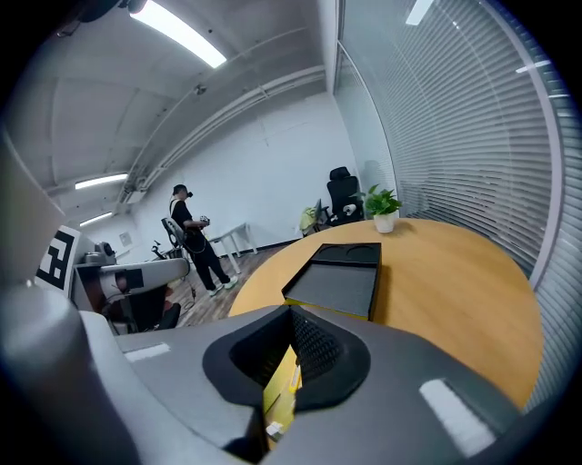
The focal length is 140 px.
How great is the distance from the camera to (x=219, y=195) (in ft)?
9.19

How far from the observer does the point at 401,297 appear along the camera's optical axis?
0.26 metres

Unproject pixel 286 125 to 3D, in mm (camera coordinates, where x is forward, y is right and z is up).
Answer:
(2061, -80, 1896)

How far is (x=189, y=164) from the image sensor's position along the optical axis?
2690mm

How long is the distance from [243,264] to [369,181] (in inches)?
100.72

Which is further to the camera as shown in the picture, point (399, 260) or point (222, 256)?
point (222, 256)

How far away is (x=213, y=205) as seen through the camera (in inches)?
115.09

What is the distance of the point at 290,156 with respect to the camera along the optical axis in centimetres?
224.4

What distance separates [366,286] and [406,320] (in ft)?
0.38

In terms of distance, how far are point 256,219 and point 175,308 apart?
2144mm

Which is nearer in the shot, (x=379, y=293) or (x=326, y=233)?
(x=379, y=293)

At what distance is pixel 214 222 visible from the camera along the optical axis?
3071 mm

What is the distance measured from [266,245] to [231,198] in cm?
128.5

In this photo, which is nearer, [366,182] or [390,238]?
[390,238]

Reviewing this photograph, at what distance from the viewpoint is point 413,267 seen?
32.3cm

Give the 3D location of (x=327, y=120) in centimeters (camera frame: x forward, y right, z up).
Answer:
(187.7, 60.7, 188.9)

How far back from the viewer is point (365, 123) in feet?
3.55

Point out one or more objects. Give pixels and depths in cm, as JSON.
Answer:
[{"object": "standing person", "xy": [192, 242], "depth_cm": 157.3}, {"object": "office chair", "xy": [343, 195], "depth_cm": 211.5}]
